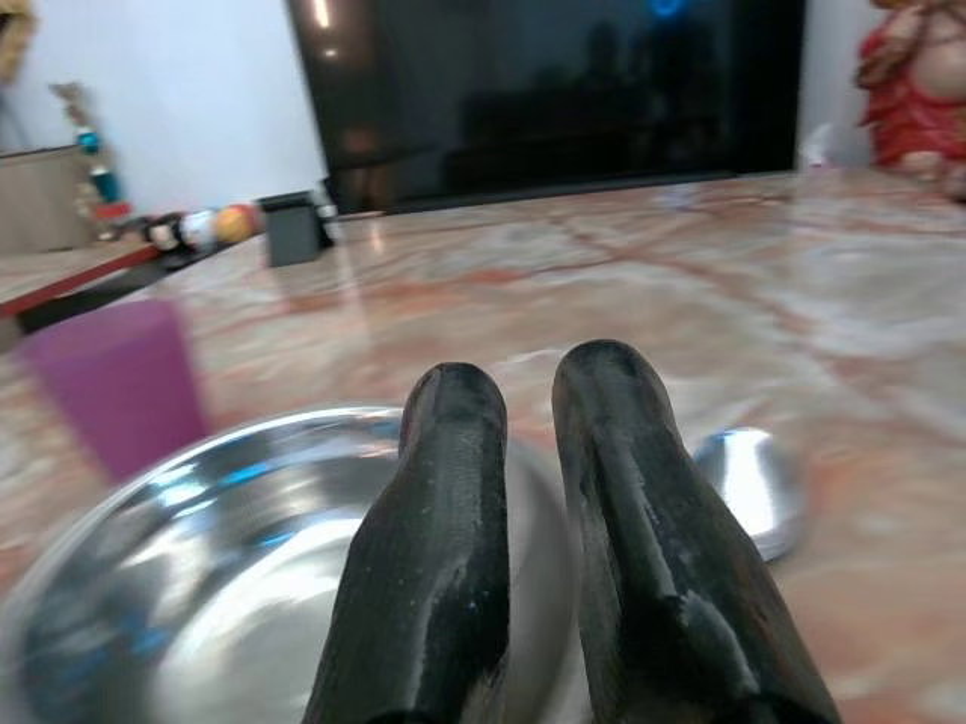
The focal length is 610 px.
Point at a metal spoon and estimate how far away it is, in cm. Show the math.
Position in the image: (740, 448)
Edges: (722, 433), (798, 538)
Apparent size = √((798 − 722)² + (538 − 433)²) = 130 px
Actual size ≈ 4.3 cm
Depth = focal length × actual size / apparent size = 610 × 4.3 / 130 = 20.2 cm
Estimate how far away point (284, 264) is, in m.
0.716
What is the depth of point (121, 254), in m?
1.003
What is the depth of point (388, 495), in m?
0.071
